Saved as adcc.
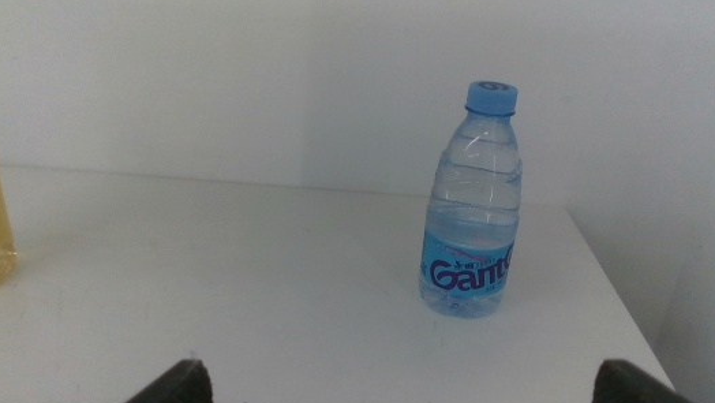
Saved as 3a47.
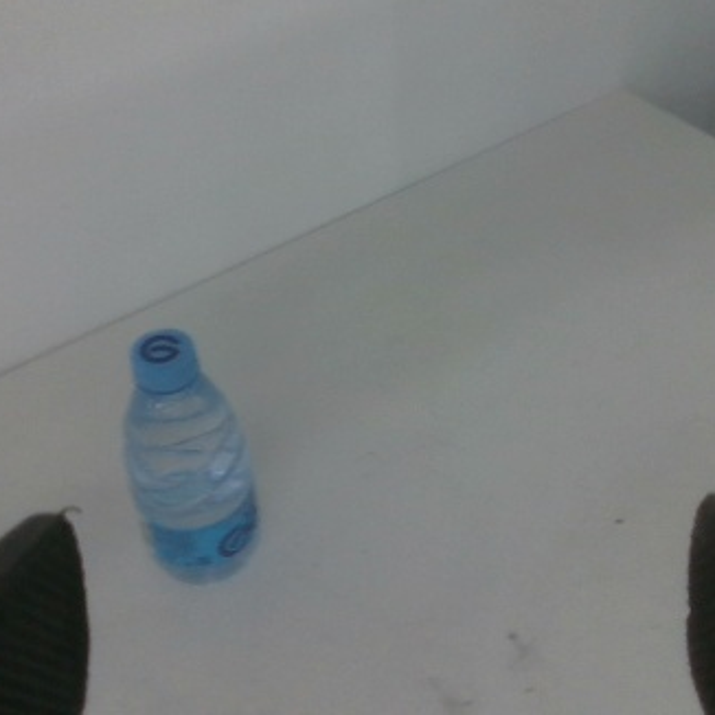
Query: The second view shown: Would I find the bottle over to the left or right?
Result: left
